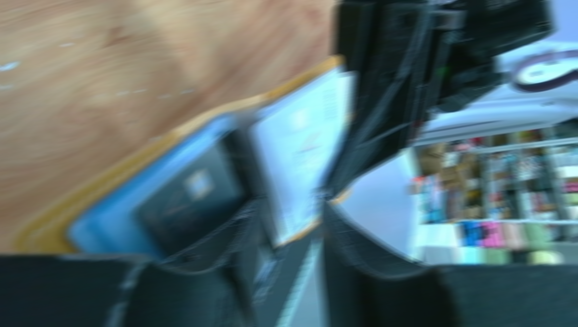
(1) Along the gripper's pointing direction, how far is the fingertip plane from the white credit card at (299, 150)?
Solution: 1.0 inches
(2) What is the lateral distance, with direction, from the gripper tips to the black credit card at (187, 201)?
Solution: left by 1.7 inches
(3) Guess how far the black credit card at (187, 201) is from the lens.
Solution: 4.7 inches
